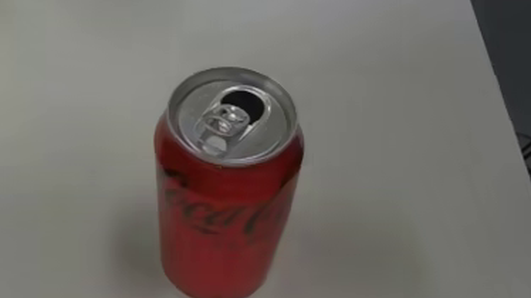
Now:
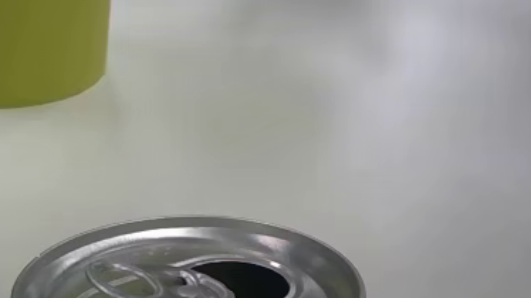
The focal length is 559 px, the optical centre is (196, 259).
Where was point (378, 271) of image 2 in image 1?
hidden
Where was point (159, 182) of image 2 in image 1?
[58, 56]
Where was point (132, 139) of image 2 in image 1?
[21, 20]
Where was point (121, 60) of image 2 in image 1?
out of view
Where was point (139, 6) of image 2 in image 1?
out of view
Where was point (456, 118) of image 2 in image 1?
out of view
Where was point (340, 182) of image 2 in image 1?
[201, 20]
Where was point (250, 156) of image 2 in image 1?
[124, 13]
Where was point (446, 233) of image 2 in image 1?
[287, 46]
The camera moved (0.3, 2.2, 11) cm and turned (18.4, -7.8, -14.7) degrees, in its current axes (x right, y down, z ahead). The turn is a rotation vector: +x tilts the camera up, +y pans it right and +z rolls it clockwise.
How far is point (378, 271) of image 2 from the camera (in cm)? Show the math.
Same point in image 1: hidden, so can't triangulate
Depth ≈ 30.3 cm
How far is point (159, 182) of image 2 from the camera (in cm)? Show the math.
Same point in image 1: (58, 56)
Lens distortion: small
Without the rotation = (58, 56) rotated by (-18.4, 7.8, 14.7) degrees = (172, 228)
Shift in y = 228 - 182 = 46 px
Pixels from centre = 228 - 259 = -31 px
Depth = (focal length * move down - pixels from centre * move ahead) / shift = (559 * 2.2 - (-31) * 11) / 46 = (1229.8 - (-341)) / 46 = 1570.8 / 46 = 34.1 cm
